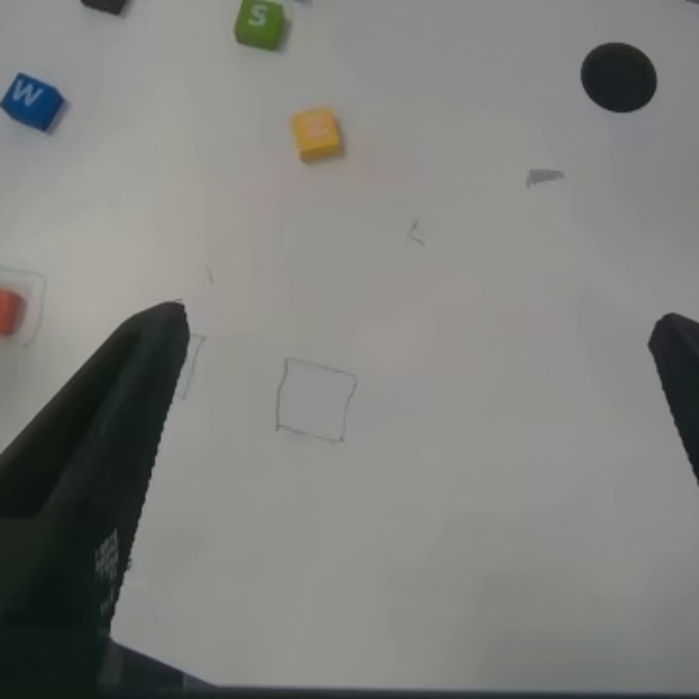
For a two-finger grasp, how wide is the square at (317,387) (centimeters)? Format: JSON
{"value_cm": 4.8}
